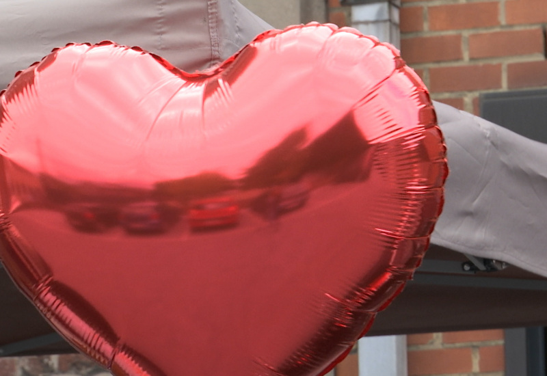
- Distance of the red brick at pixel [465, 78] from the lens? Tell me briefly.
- Looks like 13.2 ft.
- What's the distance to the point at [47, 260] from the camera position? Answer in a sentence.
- It's roughly 7.7 ft from the lens.
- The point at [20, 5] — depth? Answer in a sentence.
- Its depth is about 8.1 ft.
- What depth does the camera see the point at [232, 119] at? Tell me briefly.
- 7.5 ft.
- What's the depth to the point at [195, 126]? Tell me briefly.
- Roughly 7.6 ft from the viewpoint.
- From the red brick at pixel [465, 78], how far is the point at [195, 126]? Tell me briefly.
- Roughly 6.2 ft.
